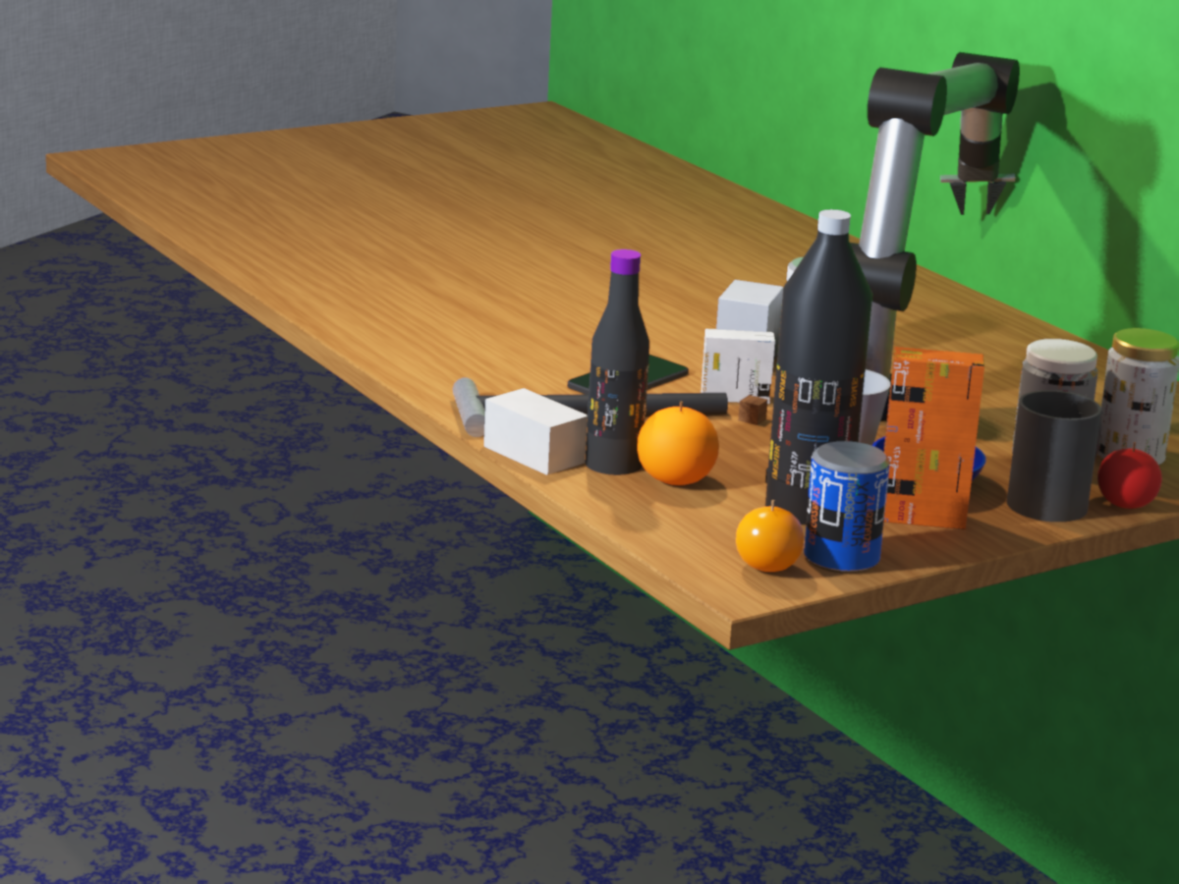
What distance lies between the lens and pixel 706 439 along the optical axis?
99.95 inches

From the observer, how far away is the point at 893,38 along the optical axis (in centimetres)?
328.8

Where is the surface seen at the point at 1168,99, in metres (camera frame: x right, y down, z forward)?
(0.671, -0.397, 2.886)

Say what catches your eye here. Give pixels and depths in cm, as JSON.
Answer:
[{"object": "jar", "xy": [1139, 392], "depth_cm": 263.8}, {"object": "block", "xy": [535, 431], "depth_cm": 257.8}]

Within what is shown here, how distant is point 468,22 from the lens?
6.621 metres

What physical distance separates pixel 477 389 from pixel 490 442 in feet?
0.407

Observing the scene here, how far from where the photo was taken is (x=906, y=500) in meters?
2.498

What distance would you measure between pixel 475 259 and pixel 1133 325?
2.772ft

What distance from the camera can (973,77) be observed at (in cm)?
289.5

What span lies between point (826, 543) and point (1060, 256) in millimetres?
853

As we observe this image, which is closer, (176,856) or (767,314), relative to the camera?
(767,314)

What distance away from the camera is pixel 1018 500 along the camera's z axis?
8.348 ft

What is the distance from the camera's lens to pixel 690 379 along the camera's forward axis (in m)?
2.866

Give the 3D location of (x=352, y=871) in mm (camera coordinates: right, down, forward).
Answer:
(-306, 555, 3217)

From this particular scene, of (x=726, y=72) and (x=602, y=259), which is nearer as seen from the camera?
(x=602, y=259)

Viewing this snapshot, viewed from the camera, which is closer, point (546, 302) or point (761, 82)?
point (546, 302)

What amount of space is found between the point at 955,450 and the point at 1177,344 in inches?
13.02

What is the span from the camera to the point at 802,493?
248.1 centimetres
